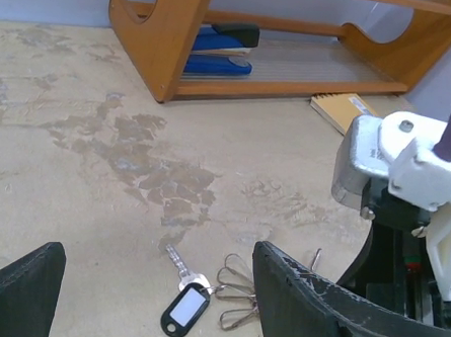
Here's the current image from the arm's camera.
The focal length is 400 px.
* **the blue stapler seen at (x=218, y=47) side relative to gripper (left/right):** Right
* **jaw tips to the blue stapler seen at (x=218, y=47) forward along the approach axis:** 37.9 centimeters
